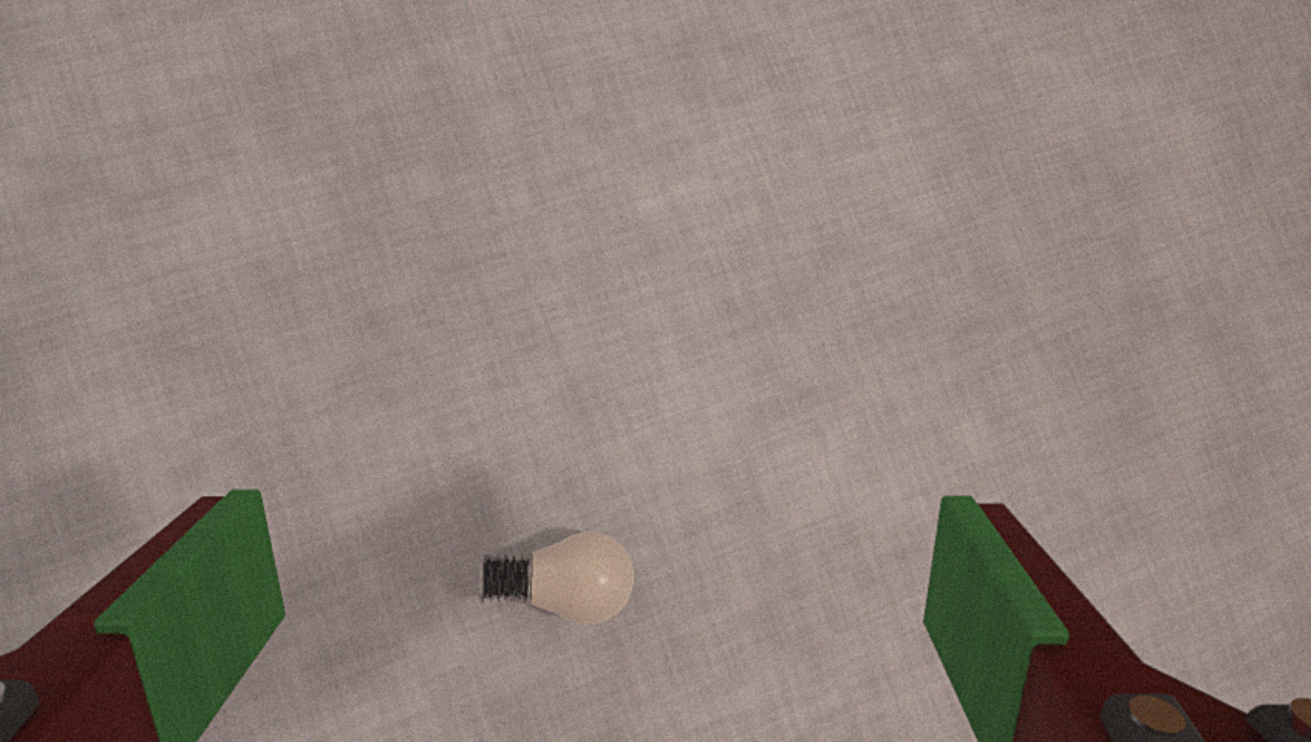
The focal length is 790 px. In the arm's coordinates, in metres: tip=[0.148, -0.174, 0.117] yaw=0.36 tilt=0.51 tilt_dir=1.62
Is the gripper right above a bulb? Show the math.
Bulb: at (565, 578)
Going straight down, the gripper lands at: (566, 512)
Error right in the picture ≈ -0.002 m
Error up in the picture ≈ -0.016 m
Picture right, in the arm's axes = (cos(yaw), sin(yaw)) = (cos(0.36), sin(0.36)) = (0.936, 0.352)
Picture up, in the arm's axes = (-sin(yaw), cos(yaw)) = (-0.352, 0.936)
Move = error right * picture right + error up * picture up = -0.002 * (0.936, 0.352) + (-0.016) * (-0.352, 0.936) = (0.004, -0.016) m
New position = tip + move = (0.148, -0.174) + (0.004, -0.016) = (0.152, -0.190) m
Distance to move = sqrt(0.004^2 + (-0.016)^2) = 0.016 m
Lined up (within 0.02 m)? 0.016 < 0.02, so yes
